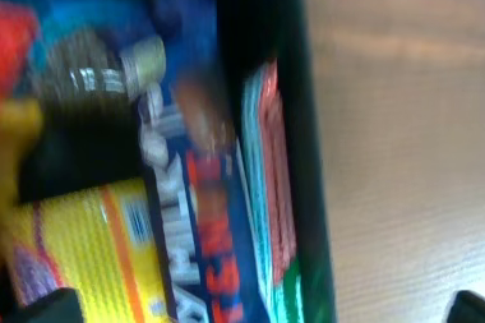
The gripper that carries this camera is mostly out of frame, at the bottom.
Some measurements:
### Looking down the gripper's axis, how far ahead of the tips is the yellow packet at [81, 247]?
Around 2.5 cm forward.

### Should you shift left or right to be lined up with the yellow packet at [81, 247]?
Pretty sure it's left.

